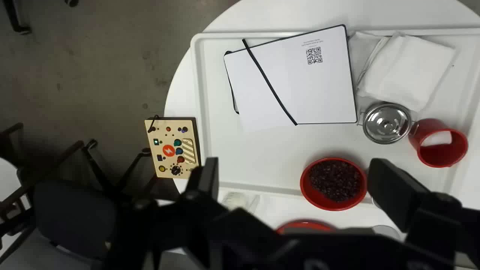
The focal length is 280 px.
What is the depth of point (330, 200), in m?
0.76
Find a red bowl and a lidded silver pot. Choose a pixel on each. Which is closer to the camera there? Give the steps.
Red bowl: pixel (333, 184), depth ≈ 74.7 cm
Lidded silver pot: pixel (387, 122), depth ≈ 65.4 cm
Compare the depths: 65.4 < 74.7
Closer to the camera: lidded silver pot
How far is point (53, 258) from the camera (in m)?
1.59
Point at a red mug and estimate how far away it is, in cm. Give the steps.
Position in the image: (437, 144)
Edges: (425, 164), (447, 126)
Span in pixels = √((447 − 425)² + (164 − 126)²) = 44 px
Physical span ≈ 9.9 cm
Depth = focal length × physical span ÷ span in pixels = 280 × 9.9 ÷ 44 = 63.0 cm
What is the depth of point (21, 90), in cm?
187.7
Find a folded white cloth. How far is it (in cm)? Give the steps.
Position in the image: (410, 69)
Edges: (375, 55), (435, 88)
Span in pixels = √((435 − 375)² + (88 − 55)²) = 68 px
Physical span ≈ 14.9 cm
Depth = focal length × physical span ÷ span in pixels = 280 × 14.9 ÷ 68 = 61.4 cm
